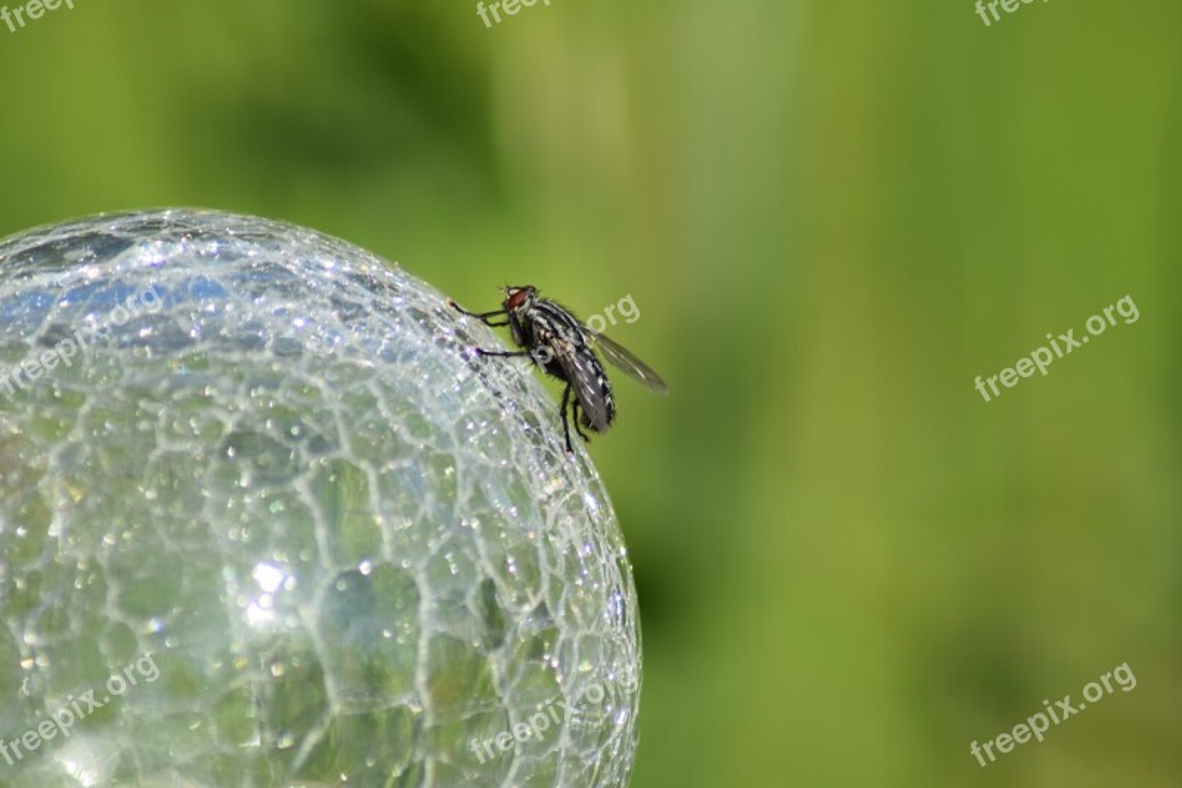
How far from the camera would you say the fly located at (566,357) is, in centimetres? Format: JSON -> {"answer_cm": 13.3}
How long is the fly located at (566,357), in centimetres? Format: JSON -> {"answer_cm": 1.4}
